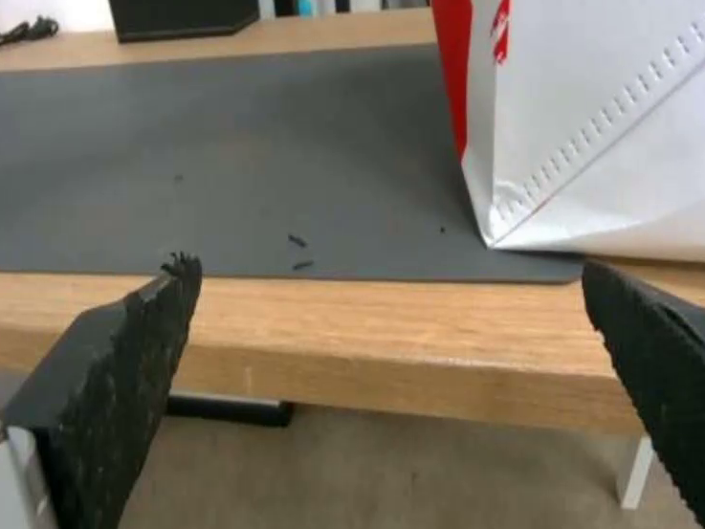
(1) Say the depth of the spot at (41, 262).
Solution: 291 mm
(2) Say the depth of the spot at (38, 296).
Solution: 269 mm
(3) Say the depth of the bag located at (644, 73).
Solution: 192 mm
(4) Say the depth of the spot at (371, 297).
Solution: 238 mm
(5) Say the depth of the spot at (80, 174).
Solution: 377 mm
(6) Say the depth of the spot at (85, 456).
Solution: 80 mm
